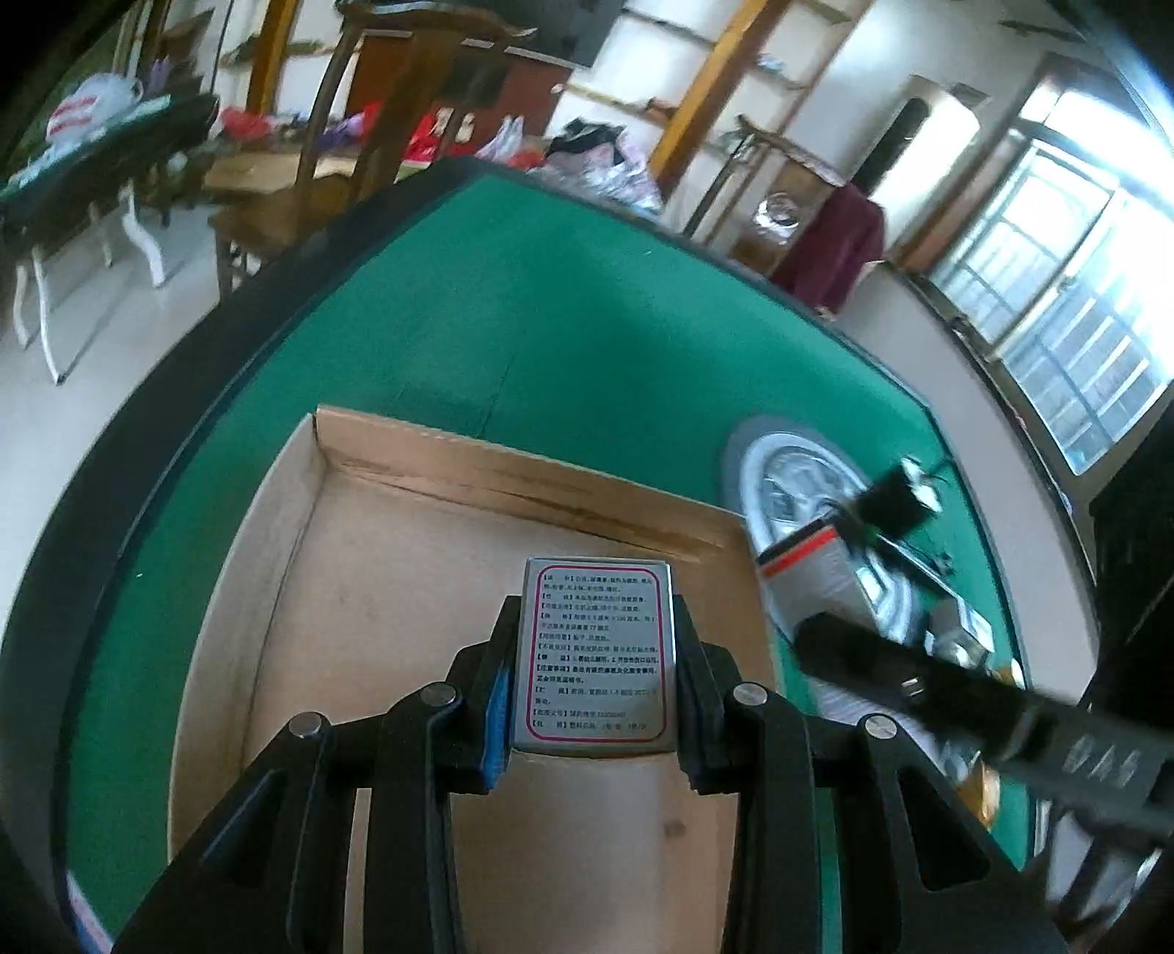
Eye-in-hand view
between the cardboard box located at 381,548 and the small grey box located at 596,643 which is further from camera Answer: The cardboard box
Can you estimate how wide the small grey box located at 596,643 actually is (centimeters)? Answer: 3.4 centimetres
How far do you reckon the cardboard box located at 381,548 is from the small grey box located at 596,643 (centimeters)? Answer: 10.5 centimetres
